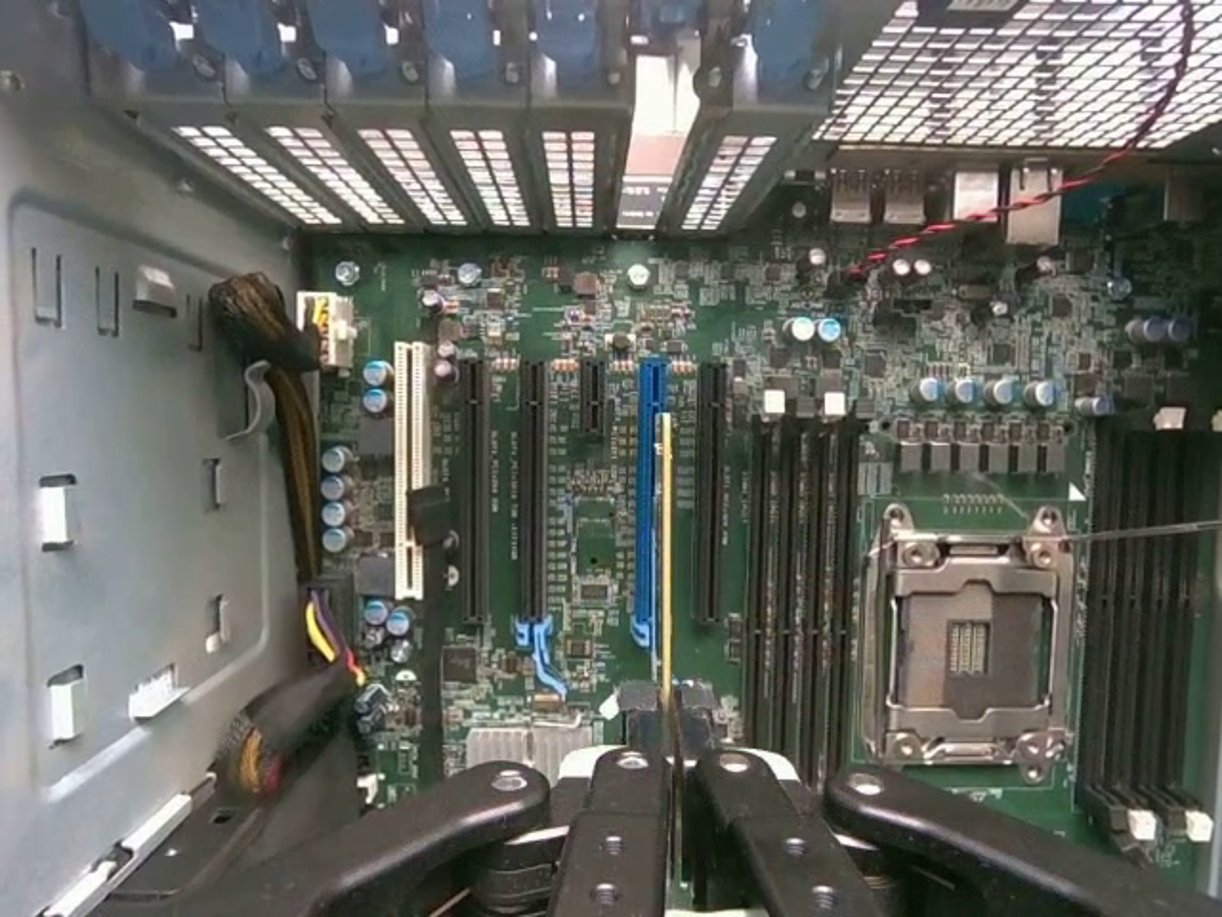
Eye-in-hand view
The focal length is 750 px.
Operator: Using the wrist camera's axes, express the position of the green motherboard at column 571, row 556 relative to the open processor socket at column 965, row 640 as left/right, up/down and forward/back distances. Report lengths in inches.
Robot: Left by 5.6 in / up by 1.2 in / back by 0.1 in.
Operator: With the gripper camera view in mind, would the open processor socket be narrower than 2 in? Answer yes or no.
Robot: No.
